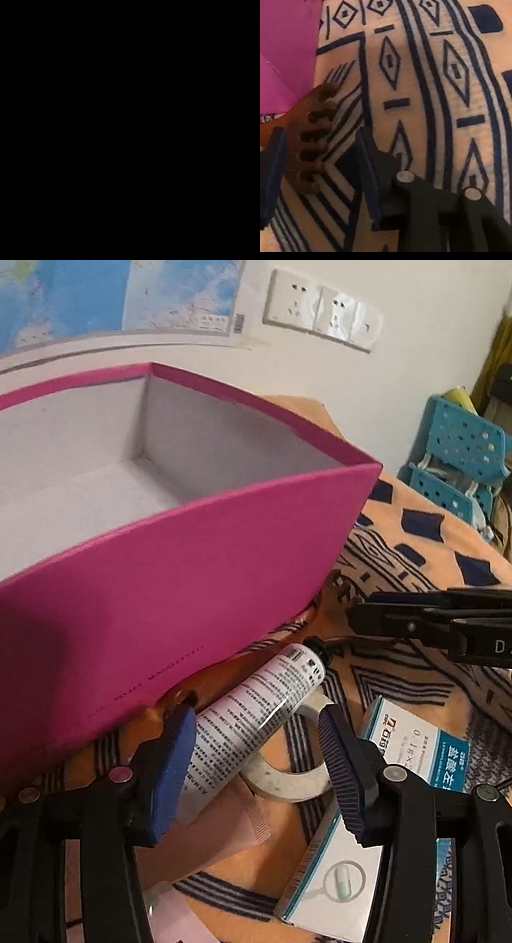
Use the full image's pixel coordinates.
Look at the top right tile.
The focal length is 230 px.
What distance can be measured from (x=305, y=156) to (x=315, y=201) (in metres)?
0.027

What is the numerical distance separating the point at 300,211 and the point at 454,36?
146 millimetres

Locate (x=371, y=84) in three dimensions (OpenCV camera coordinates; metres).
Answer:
(-0.009, -0.026, 0.147)

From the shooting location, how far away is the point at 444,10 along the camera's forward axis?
0.536ft

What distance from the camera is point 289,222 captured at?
0.116 m

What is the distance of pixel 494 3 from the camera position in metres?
0.157

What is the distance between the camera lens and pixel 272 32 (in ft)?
0.349

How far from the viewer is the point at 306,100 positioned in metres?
0.135

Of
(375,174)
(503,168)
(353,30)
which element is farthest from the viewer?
(353,30)

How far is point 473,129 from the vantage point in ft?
0.405

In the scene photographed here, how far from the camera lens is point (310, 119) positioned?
0.134 meters

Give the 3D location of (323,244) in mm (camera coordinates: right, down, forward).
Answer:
(-28, 63, 109)

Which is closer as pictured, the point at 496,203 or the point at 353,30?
the point at 496,203

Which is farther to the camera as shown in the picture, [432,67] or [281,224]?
[432,67]

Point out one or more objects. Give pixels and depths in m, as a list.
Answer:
- brown wooden comb (315,152): 0.129 m

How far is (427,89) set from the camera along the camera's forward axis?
138 millimetres

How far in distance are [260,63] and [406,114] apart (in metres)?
0.084

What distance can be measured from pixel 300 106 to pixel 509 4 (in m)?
0.177
